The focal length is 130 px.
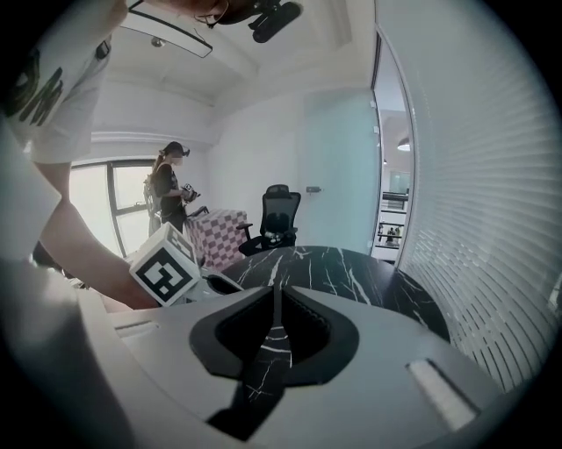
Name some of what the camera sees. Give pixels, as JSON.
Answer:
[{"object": "person", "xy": [167, 194]}]

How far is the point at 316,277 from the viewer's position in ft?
1.558

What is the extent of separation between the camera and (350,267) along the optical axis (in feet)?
1.684

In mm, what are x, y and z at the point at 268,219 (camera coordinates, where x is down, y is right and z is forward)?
(-33, -155, 1748)

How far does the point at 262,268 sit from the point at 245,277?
0.290ft

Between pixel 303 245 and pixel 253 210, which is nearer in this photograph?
pixel 303 245

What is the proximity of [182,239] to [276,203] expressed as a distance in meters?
1.593

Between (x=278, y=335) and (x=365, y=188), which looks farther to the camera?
(x=365, y=188)

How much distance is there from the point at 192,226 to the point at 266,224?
90.2cm

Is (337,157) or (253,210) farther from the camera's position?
(253,210)

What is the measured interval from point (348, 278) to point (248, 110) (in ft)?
8.942

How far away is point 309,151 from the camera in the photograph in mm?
1614

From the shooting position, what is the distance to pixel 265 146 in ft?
6.221

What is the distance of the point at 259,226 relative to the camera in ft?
7.510

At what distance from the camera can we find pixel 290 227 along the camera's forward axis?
1597 mm

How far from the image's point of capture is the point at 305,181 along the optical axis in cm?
174.1

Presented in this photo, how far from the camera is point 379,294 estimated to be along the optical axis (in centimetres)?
34.2

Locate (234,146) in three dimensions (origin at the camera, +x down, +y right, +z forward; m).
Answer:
(-1.390, -0.830, 2.185)
